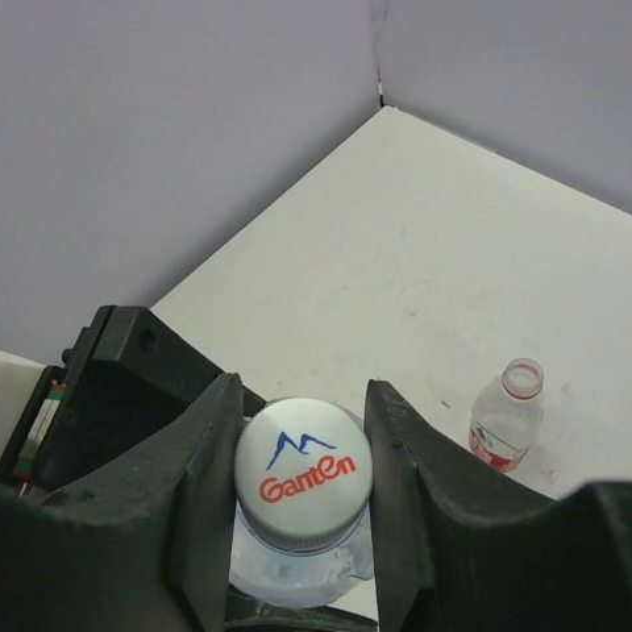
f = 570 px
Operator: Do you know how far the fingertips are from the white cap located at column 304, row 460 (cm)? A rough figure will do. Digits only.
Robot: 3
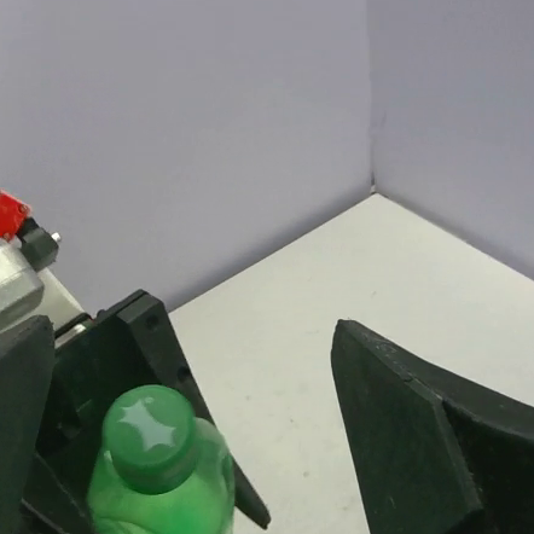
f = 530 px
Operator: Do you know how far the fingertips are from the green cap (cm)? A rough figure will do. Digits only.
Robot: 4
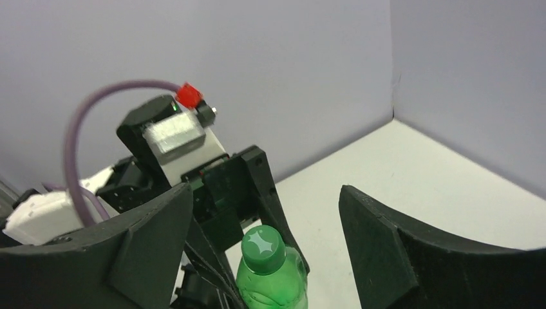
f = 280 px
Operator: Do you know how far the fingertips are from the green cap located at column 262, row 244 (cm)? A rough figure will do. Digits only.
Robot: 7
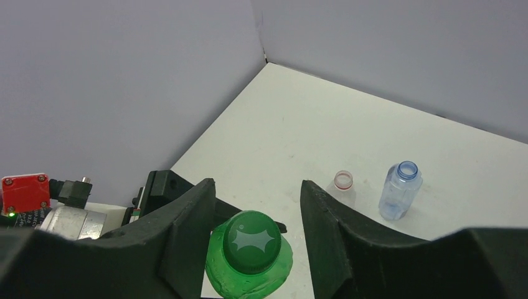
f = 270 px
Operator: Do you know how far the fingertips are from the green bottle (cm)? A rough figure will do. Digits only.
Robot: 4
